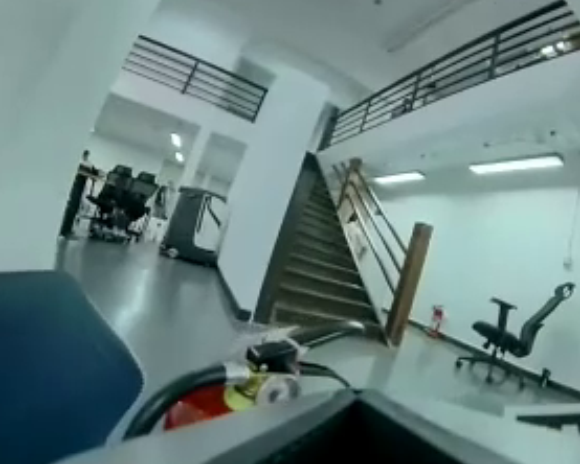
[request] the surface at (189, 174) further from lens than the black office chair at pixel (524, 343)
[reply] yes
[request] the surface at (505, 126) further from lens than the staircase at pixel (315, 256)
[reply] no
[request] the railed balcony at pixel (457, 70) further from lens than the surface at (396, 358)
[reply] yes
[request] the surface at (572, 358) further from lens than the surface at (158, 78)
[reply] no
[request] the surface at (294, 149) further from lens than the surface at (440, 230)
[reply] no
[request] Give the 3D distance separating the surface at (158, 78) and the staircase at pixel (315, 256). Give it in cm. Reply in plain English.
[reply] Best guess: 438 cm.
